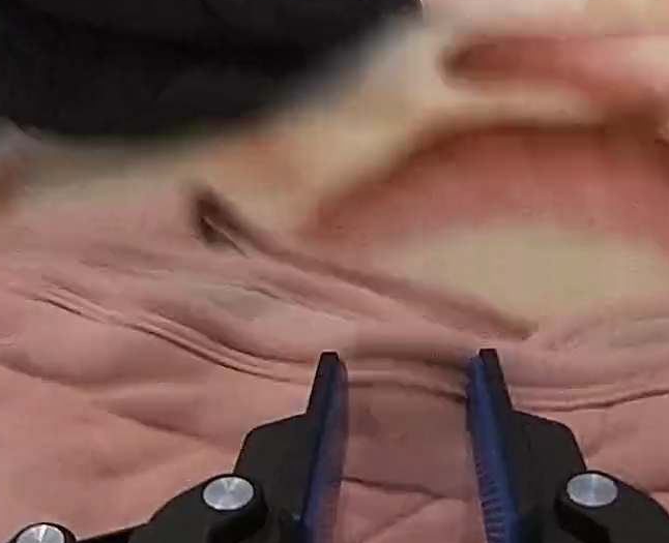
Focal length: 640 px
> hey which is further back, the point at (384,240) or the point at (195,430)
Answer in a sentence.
It's the point at (384,240).
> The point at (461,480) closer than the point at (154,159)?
Yep.
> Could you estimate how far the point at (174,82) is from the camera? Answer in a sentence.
I'd say 0.279m.
